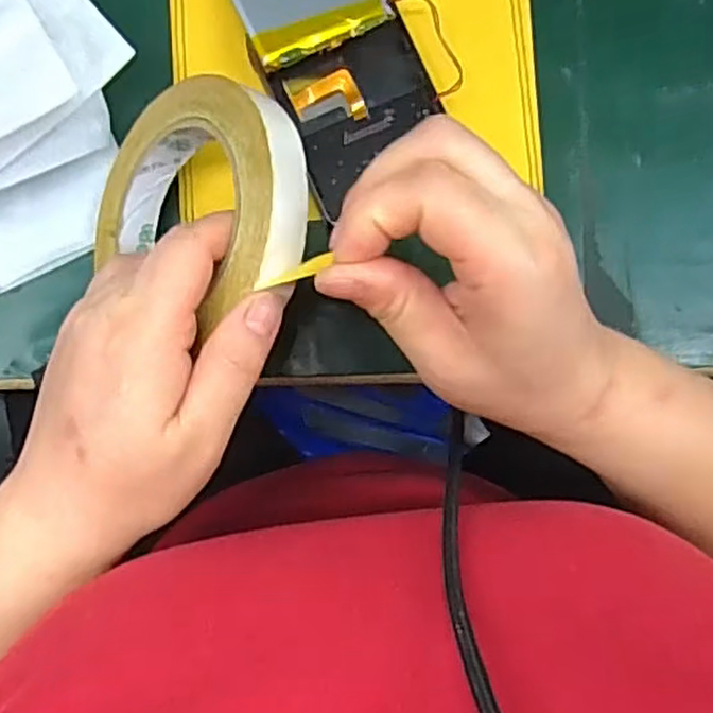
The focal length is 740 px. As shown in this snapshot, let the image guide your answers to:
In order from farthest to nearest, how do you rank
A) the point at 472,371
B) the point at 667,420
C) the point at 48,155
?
the point at 48,155 > the point at 667,420 > the point at 472,371

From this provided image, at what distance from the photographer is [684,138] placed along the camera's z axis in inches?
14.34

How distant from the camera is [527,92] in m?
0.356

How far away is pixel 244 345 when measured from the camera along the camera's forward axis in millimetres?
255

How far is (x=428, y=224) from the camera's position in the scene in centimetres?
22.6

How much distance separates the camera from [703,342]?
35.9cm

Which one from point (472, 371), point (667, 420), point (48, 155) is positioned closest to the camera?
point (472, 371)

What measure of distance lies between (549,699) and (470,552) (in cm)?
5.4

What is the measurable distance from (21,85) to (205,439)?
6.40 inches

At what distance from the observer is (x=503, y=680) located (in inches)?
7.95

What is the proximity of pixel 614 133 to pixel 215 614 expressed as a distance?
0.284 meters

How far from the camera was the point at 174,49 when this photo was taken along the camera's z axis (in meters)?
0.350

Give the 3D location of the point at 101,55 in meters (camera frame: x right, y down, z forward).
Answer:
(-0.110, -0.129, 0.313)

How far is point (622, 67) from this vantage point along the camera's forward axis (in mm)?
363

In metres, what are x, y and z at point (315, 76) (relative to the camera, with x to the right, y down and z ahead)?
(-0.019, -0.133, 0.349)

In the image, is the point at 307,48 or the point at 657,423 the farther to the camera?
the point at 307,48

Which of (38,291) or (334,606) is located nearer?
(334,606)

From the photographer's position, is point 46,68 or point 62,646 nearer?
point 62,646

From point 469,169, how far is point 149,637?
173 millimetres

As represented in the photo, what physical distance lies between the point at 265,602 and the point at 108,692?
0.167ft

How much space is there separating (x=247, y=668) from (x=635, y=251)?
10.30 inches

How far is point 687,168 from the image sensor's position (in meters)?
0.364

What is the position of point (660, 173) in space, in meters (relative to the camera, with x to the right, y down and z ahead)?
(0.147, -0.089, 0.363)
